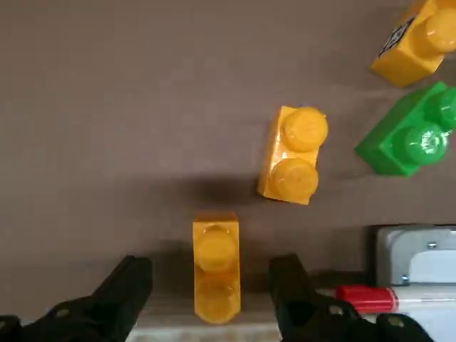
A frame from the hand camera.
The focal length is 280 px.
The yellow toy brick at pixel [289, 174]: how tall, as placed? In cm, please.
5.5 centimetres
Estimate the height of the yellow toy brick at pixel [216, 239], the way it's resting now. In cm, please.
5.4 centimetres
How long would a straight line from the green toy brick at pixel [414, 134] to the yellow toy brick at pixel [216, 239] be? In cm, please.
13.9 centimetres
